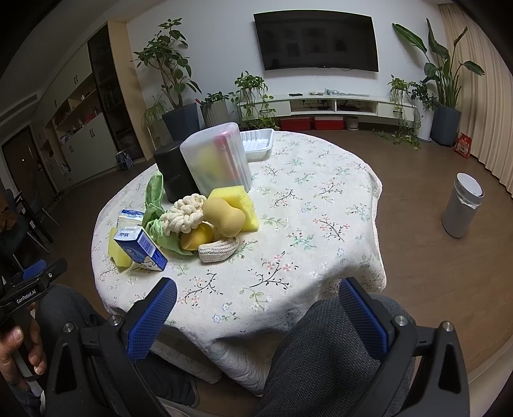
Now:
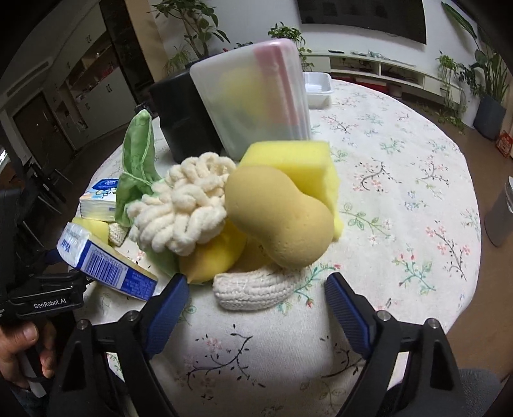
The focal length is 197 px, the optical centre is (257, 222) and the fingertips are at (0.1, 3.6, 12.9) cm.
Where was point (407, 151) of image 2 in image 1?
[314, 179]
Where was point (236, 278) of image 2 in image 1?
[208, 244]
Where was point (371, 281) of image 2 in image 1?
[273, 246]
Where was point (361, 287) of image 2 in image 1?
[268, 248]
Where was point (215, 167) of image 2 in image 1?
[198, 199]
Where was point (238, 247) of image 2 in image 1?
[209, 233]
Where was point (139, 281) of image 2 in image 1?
[159, 257]
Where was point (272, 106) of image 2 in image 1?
[223, 168]
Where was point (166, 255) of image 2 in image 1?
[177, 236]
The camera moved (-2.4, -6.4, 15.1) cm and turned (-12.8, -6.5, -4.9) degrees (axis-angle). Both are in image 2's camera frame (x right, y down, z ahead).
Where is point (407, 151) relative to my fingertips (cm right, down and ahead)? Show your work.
In image 1: (314, 179)
Lens distortion: too large to triangulate
Depth by eye ≈ 18.1 cm
Right of the camera ≈ 18.9 cm
Down from the camera ≈ -9.0 cm
Offset = (right, down, depth) − fingertips = (18.9, -9.0, 18.1) − (0.1, 3.6, 12.9) = (18.8, -12.6, 5.2) cm
Would closing now pinch that exact spot? no
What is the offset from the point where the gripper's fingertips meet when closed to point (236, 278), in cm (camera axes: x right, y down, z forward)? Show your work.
In image 1: (208, 244)
Lens distortion: small
Without the rotation = (208, 244) rotated by (12.8, 6.5, 4.9) degrees = (231, 197)
Parallax in y = 197 − 278 = -81 px
Pixels from centre = 197 − 222 = -25 px
Depth = (focal length × move down − pixels from centre × move ahead) ÷ parallax = (197 × (-6.4) − (-25) × 15.1) ÷ (-81) = (-1260.8 − (-377.5)) ÷ (-81) = -883.3 ÷ (-81) = 10.9 cm
Right of the camera = (x − centre x) × depth ÷ focal length = (236 − 257) × 10.9 ÷ 197 = -1.2 cm
Down from the camera = (y − centre y) × depth ÷ focal length = (278 − 222) × 10.9 ÷ 197 = 3.1 cm
Offset = (right, down, depth) − fingertips = (-1.2, 3.1, 10.9) − (0.1, 3.6, 12.9) = (-1.3, -0.5, -2.0) cm
Would closing now pinch that exact spot? yes
